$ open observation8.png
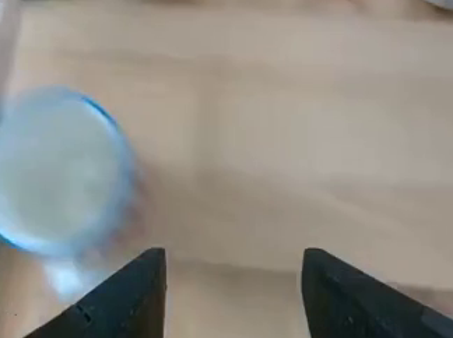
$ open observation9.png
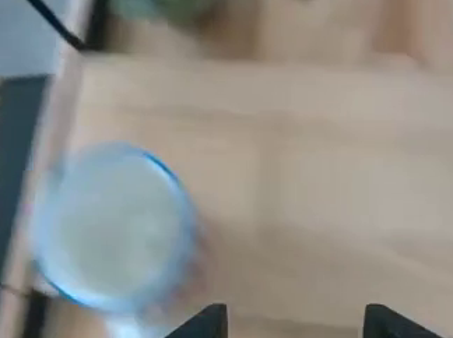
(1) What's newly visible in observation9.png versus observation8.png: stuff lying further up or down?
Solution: up
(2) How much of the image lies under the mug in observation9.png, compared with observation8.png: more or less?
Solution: less
